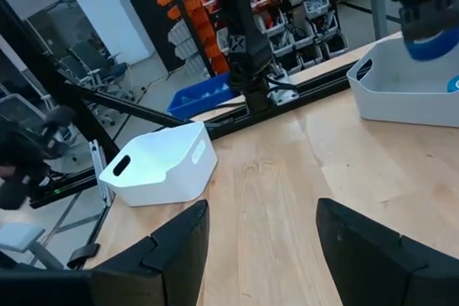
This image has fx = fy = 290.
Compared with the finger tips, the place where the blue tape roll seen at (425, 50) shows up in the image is higher.
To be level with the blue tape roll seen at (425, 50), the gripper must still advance 0.261 m.
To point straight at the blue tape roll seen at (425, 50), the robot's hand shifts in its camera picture up.
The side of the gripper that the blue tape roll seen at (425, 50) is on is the right.
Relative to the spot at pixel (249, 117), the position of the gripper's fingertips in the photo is lower.
